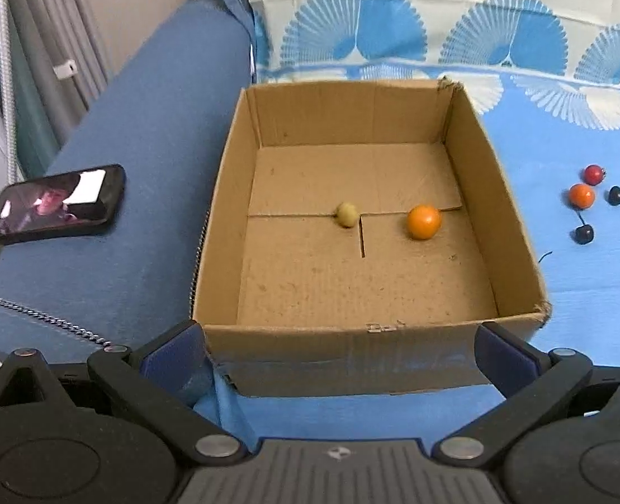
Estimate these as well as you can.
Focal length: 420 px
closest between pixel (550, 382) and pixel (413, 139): Pixel (550, 382).
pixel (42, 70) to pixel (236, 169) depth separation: 22.1 cm.
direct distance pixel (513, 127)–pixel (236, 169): 46.0 cm.
